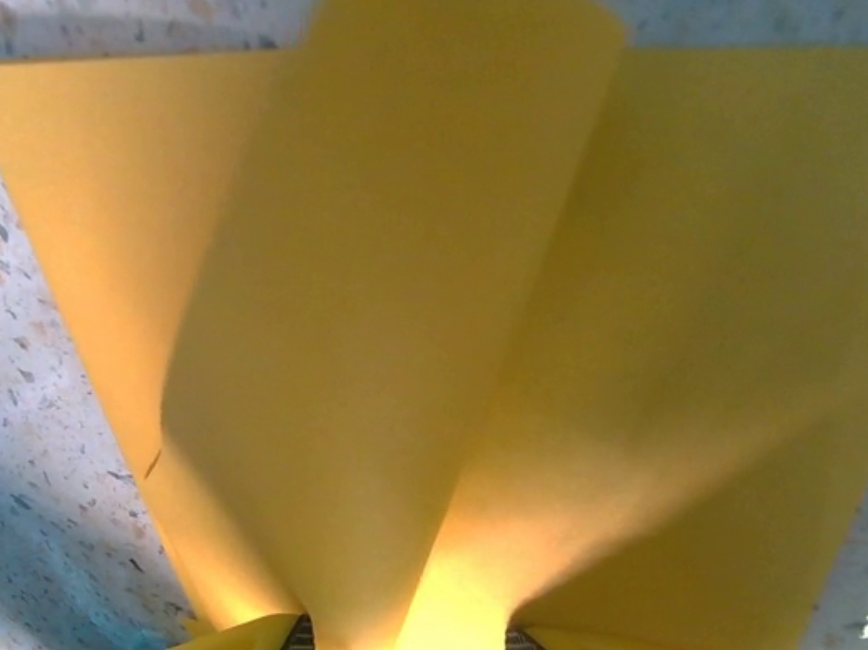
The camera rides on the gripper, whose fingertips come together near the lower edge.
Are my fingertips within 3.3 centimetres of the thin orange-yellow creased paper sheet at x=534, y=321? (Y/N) N
